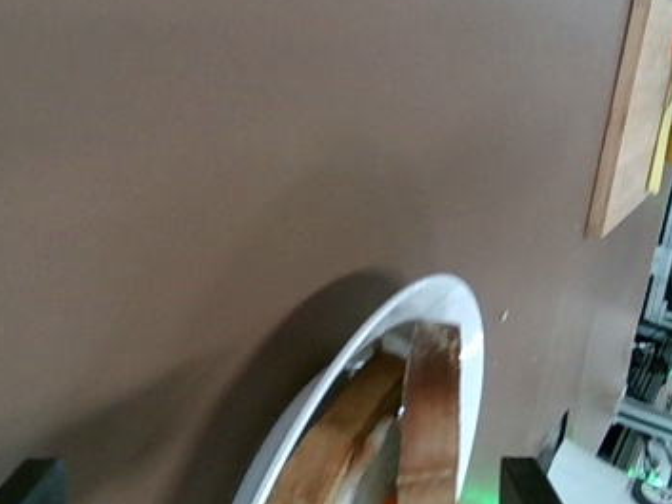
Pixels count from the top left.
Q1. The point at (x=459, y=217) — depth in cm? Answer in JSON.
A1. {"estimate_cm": 39.2}

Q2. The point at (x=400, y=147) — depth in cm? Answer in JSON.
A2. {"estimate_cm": 30.5}

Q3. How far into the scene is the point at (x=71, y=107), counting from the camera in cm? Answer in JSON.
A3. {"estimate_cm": 15.6}

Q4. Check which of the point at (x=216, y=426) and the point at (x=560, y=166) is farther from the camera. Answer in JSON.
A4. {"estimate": "point at (x=560, y=166)"}

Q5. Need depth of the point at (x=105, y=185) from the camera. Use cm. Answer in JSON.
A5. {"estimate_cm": 17.1}

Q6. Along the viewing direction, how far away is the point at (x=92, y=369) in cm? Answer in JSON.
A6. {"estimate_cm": 18.4}

